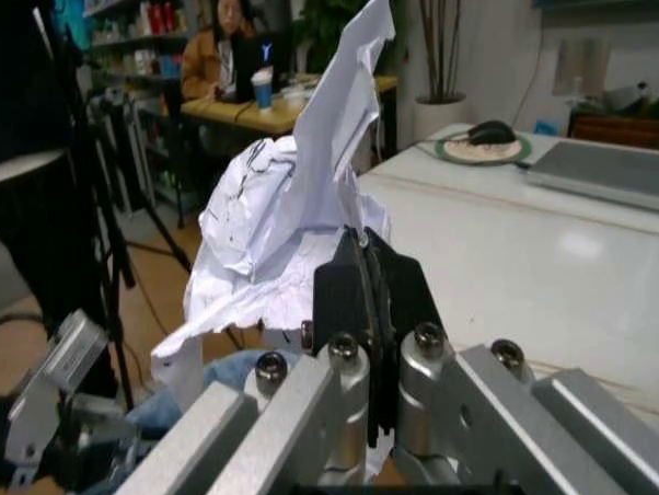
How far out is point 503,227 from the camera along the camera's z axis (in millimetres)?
627

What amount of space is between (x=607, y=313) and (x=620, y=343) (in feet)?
0.143

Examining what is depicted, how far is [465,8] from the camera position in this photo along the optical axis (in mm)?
2203

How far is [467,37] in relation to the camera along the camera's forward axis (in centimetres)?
225.5

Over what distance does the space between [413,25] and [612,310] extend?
2268 mm

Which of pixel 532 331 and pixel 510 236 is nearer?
pixel 532 331

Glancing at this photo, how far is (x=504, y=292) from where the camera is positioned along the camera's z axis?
501 mm

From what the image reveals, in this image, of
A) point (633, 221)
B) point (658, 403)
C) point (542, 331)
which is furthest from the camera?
point (633, 221)

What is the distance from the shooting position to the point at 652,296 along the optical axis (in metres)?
0.445

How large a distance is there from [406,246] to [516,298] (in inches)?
7.79

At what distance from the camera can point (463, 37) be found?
2.265 metres

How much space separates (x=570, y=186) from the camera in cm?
67.4

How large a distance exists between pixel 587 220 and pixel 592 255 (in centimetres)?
9.4

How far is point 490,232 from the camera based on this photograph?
0.619 m

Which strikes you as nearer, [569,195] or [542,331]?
[542,331]

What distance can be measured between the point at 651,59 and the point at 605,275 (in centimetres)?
207.4

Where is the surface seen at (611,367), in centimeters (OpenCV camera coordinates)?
(30.3, 9.7, 38.1)

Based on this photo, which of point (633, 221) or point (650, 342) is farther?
point (633, 221)

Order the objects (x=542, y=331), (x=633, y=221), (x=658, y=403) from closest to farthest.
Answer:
(x=658, y=403), (x=542, y=331), (x=633, y=221)

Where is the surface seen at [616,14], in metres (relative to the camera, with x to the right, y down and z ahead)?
(1.523, -0.924, 1.877)

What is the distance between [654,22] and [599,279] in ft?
6.781

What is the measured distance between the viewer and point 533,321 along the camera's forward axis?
0.451m

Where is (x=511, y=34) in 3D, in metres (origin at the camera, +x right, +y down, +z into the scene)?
(1.103, -0.966, 2.136)
